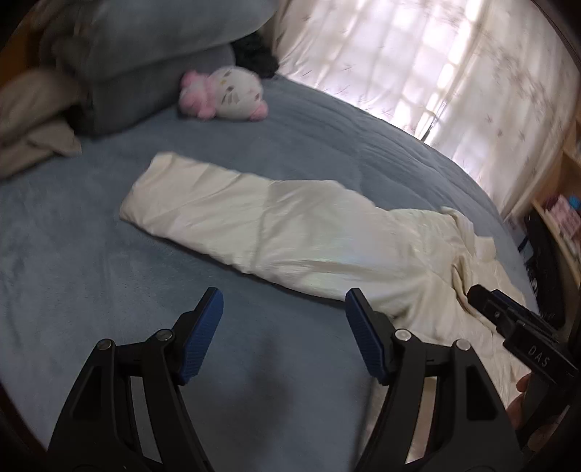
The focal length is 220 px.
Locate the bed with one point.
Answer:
(72, 236)

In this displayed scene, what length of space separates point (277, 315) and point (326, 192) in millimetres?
200

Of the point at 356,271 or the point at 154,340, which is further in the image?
the point at 356,271

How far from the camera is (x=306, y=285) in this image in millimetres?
269

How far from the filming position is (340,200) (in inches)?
13.26

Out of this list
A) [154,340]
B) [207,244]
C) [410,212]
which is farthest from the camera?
[410,212]

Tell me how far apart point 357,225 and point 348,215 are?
0.020 metres

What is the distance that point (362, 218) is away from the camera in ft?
1.080

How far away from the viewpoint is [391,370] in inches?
2.75

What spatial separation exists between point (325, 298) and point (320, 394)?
125 mm

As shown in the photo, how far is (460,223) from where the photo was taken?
44.9cm

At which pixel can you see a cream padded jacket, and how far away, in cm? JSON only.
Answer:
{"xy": [283, 225], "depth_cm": 30.5}

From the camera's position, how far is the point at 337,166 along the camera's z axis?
571 mm

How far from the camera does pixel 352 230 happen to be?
0.313m

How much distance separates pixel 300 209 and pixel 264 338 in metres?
0.186

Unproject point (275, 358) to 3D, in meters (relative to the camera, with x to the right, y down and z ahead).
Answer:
(-0.012, 0.129, 0.215)

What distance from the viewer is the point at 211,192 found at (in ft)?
1.042

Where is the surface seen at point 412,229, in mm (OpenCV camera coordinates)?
(241, -16, 384)

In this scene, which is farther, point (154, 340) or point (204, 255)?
point (204, 255)
